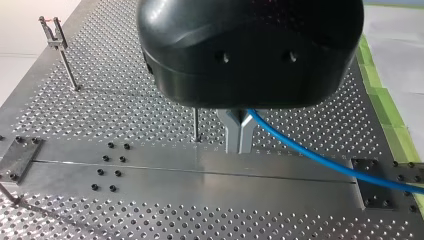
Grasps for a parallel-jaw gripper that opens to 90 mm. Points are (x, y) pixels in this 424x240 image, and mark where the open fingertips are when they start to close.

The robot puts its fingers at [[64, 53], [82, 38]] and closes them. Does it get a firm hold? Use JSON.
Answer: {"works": false, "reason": "misses"}

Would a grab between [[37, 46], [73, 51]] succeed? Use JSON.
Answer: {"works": false, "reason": "misses"}

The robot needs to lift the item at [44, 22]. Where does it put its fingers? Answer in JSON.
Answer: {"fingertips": [[36, 32], [70, 36]]}

